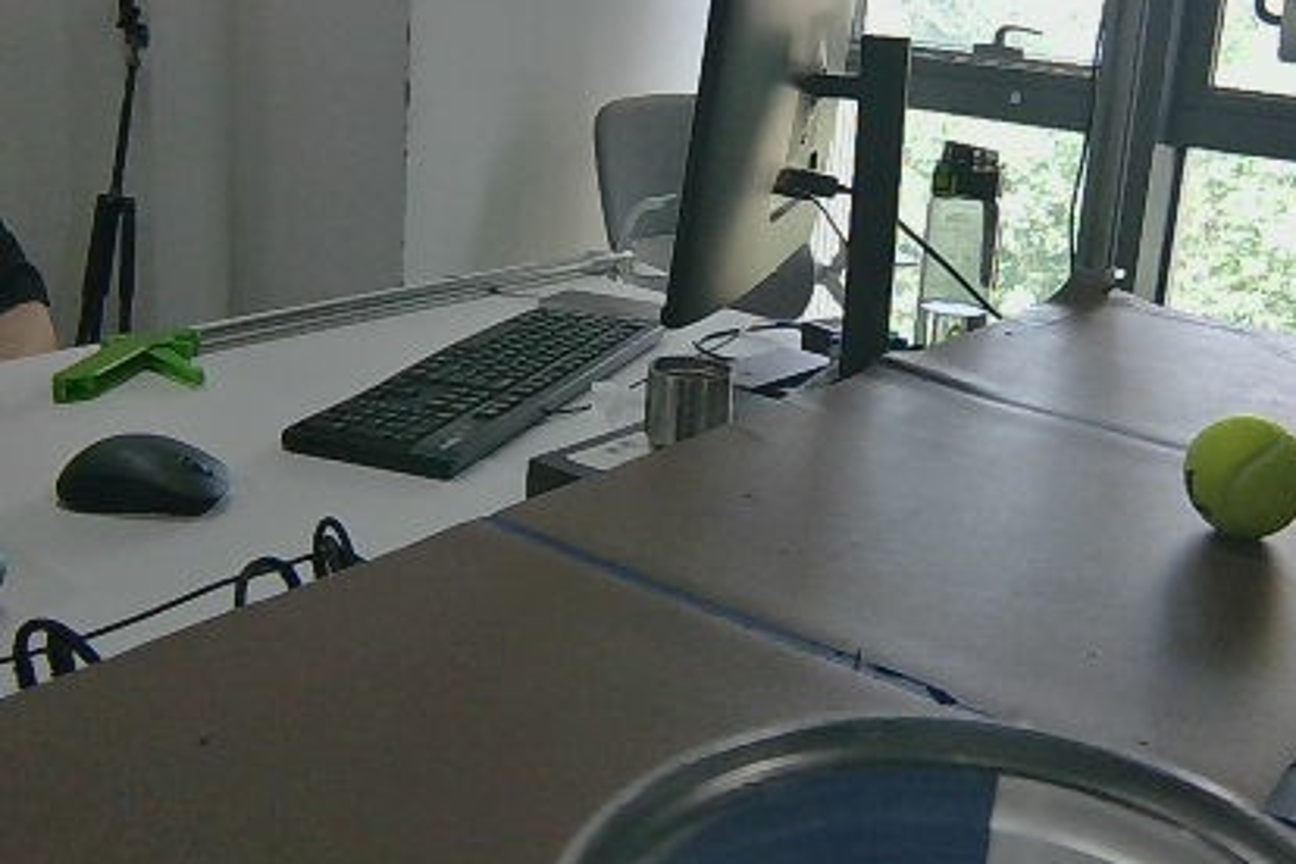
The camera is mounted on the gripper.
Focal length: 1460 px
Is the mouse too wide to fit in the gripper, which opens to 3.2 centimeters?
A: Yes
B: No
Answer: A: Yes
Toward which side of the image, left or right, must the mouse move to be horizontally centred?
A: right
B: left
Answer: A: right
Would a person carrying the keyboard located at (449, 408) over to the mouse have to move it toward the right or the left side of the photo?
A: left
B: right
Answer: A: left
